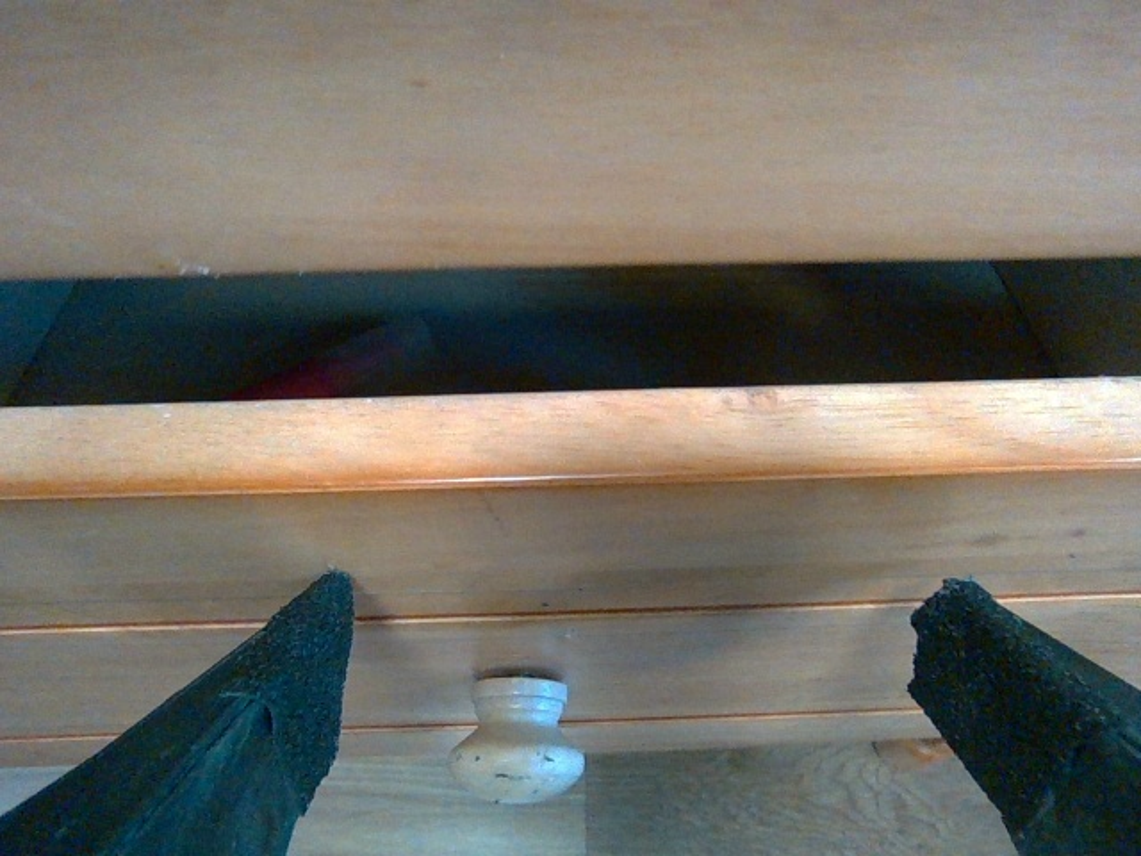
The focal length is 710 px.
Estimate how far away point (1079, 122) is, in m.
0.071
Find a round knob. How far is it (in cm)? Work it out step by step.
Location: (519, 739)
Edge pixels: (517, 671), (517, 803)
Size in the image = 803 - 671 = 132 px
Physical size ≈ 2.5 cm
Depth = focal length · physical size / size in the image = 710 · 2.5 / 132 = 13.4 cm
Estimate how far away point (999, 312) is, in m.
0.232
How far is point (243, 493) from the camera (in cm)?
8.1
